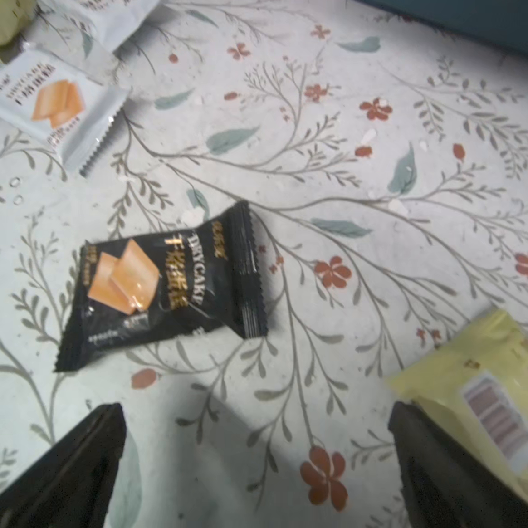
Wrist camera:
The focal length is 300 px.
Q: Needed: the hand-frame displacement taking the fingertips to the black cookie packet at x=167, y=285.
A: left by 3.6 centimetres, up by 2.2 centimetres, forward by 4.0 centimetres
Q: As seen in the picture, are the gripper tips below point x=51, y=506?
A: no
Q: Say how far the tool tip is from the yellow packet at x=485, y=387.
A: 8.1 centimetres
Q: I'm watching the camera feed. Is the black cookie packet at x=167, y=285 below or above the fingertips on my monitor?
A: above
